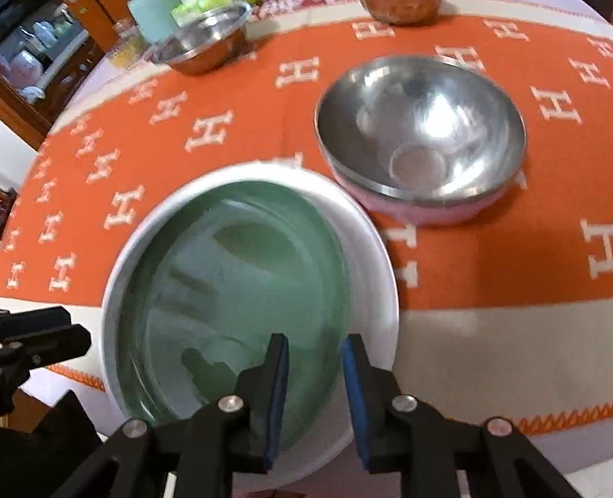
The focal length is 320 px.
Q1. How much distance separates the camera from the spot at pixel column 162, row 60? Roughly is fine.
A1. Its depth is about 14 in.

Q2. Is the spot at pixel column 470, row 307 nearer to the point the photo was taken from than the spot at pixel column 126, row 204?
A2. yes

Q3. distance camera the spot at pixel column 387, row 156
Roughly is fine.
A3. About 7 in from the camera.

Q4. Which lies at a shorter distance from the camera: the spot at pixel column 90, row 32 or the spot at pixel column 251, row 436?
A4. The spot at pixel column 251, row 436 is nearer the lens.

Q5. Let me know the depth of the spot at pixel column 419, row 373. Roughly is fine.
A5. Maybe 6 in.

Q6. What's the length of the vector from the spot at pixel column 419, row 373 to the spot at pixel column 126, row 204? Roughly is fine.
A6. It's about 12 in.

